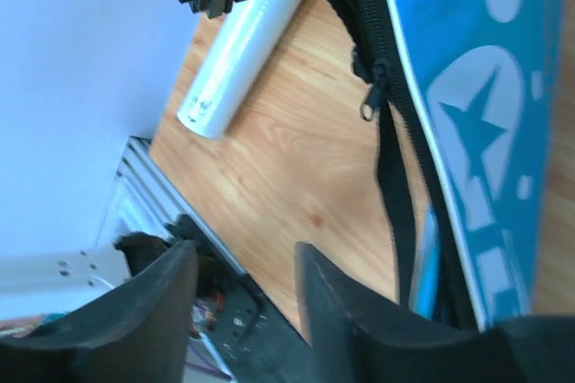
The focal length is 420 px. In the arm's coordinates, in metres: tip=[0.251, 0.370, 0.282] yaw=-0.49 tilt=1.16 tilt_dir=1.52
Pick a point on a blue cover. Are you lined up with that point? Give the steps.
Blue cover: pixel (476, 17)
Going straight down, the gripper lands at: (481, 244)
Offset right in the image ≈ 0.057 m
Offset up in the image ≈ 0.102 m
Image right, in the arm's axes = (cos(yaw), sin(yaw)) = (cos(-0.49), sin(-0.49)) = (0.882, -0.471)
Image up, in the arm's axes = (-sin(yaw), cos(yaw)) = (0.471, 0.882)
Move = offset right × image right + offset up × image up = 0.057 × (0.882, -0.471) + 0.102 × (0.471, 0.882) = (0.098, 0.063) m
New position = tip + move = (0.251, 0.370) + (0.098, 0.063) = (0.349, 0.433) m
Length of the move = √(0.098² + 0.063²) = 0.117 m
Lined up (within 0.02 m)? 0.117 ≥ 0.02, so no
